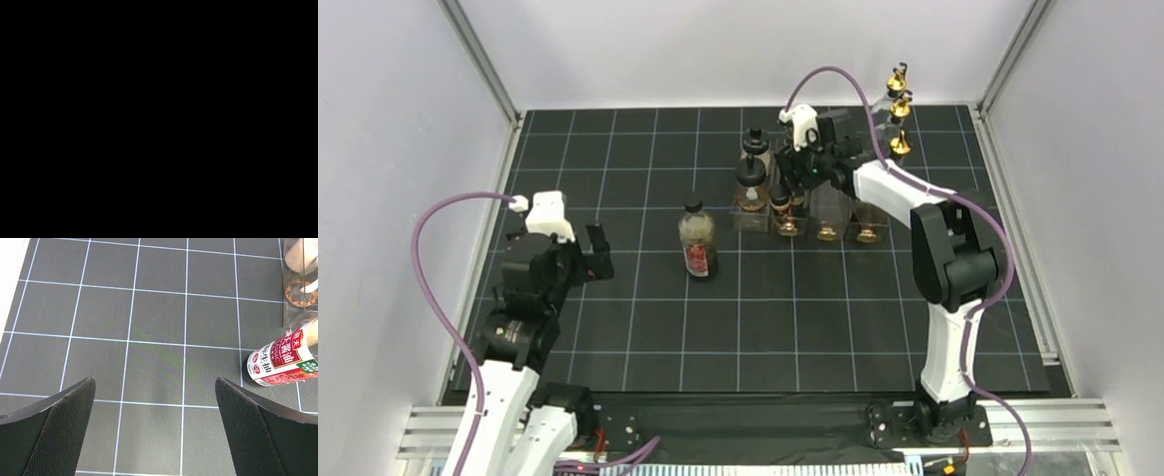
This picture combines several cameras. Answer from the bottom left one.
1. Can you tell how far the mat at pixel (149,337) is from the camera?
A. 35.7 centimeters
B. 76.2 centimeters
A
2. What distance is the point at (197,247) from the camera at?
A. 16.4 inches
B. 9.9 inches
A
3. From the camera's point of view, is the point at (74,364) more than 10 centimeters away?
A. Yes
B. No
A
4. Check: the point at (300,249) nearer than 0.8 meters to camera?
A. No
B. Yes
B
